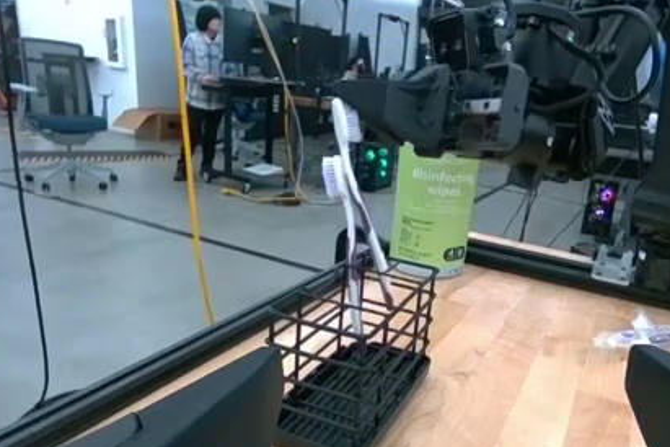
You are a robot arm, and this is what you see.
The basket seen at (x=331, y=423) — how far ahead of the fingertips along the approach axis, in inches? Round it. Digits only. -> 8
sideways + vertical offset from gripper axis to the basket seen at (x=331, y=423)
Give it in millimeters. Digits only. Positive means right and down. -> (-61, 168)
